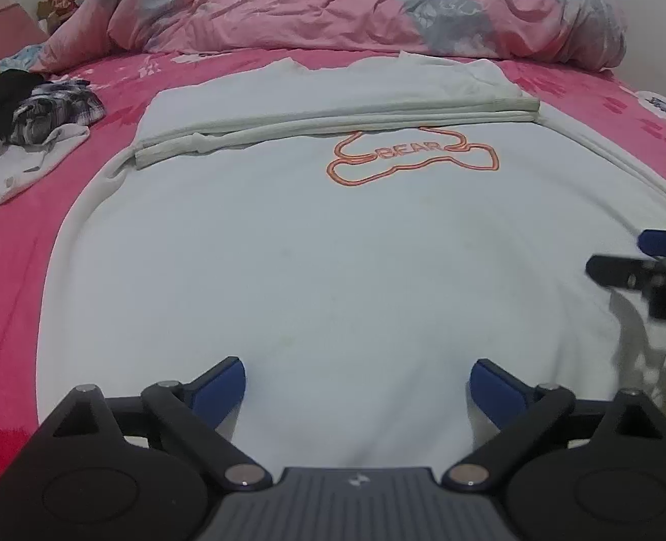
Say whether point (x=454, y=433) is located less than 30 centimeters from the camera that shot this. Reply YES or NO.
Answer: YES
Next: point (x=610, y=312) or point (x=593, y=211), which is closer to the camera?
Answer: point (x=610, y=312)
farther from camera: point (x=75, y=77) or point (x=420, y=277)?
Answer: point (x=75, y=77)
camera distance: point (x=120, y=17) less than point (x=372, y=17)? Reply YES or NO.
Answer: NO
